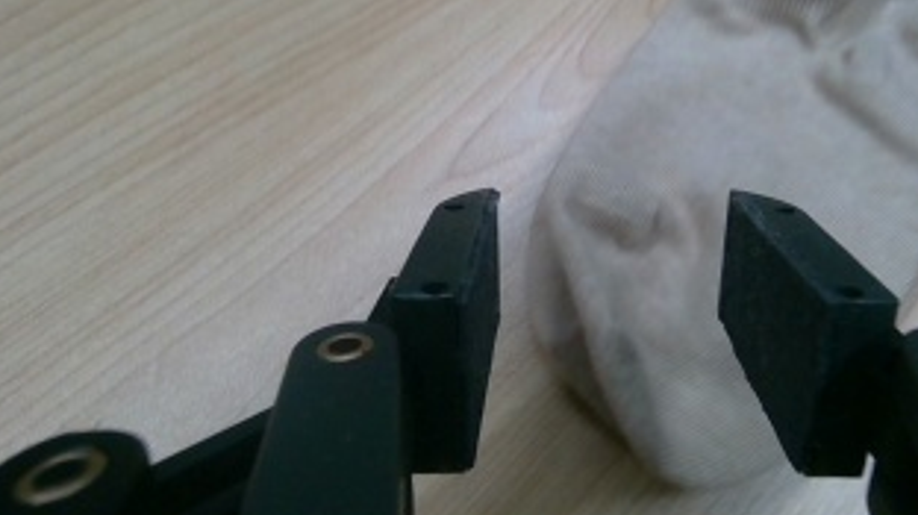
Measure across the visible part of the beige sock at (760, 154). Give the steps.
Actual size ≈ 8.6 cm
Edges: (632, 52), (915, 278)
Size in pixels = √((915 − 632)² + (278 − 52)²) = 362 px
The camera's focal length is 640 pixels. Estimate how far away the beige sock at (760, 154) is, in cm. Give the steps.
Depth = focal length × actual size ÷ size in pixels = 640 × 8.6 ÷ 362 = 15.2 cm
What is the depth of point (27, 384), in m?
0.129
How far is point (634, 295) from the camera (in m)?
0.121
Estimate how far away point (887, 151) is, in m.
0.157
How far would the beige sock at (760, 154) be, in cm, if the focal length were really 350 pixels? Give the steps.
Depth = focal length × actual size ÷ size in pixels = 350 × 8.6 ÷ 362 = 8.3 cm
